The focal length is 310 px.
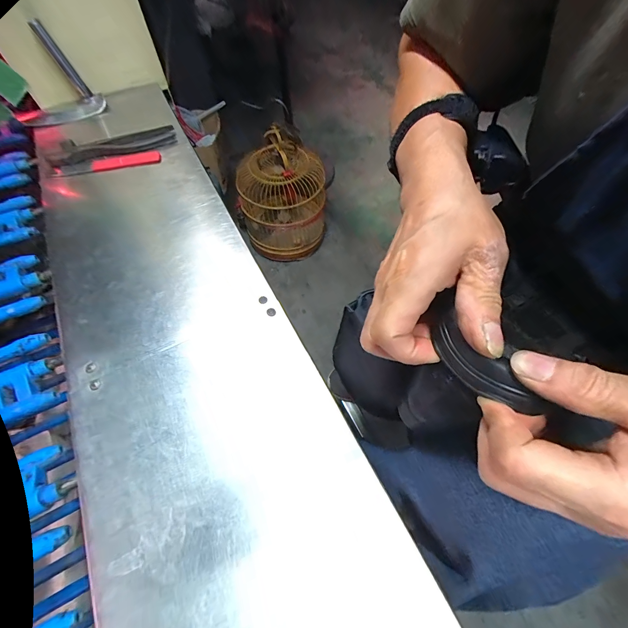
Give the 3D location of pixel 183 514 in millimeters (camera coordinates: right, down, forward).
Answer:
(-107, 165, 251)

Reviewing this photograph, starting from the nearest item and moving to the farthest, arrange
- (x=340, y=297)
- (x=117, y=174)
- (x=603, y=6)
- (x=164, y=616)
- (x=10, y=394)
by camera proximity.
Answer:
(x=603, y=6) < (x=164, y=616) < (x=10, y=394) < (x=117, y=174) < (x=340, y=297)

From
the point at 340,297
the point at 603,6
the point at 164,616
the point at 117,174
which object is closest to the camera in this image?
the point at 603,6

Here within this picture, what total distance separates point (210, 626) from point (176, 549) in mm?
56

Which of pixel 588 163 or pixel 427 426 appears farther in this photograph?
pixel 427 426

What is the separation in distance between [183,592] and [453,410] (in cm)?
24.0

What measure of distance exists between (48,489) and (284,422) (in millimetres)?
230

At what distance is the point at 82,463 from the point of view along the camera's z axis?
273 millimetres

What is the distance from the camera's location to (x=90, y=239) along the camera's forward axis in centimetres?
41.0

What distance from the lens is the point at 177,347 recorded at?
1.063 ft

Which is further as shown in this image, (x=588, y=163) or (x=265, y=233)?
(x=265, y=233)

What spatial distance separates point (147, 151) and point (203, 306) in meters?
0.331

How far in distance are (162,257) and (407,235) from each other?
1.049 ft

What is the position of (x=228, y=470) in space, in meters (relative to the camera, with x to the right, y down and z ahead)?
(-0.077, 0.141, 0.274)

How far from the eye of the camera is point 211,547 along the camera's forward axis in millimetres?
241

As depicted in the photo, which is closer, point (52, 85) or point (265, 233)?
point (52, 85)

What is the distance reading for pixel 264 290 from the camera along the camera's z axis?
1.196 feet

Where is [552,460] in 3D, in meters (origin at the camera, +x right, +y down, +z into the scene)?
(0.103, 0.063, 0.131)

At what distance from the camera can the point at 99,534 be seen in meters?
0.246

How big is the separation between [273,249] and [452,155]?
3.733ft

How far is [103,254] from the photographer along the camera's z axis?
0.395 metres

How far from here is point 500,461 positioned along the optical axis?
5.51 inches

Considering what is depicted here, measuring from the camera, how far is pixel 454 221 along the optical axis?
17.9 cm
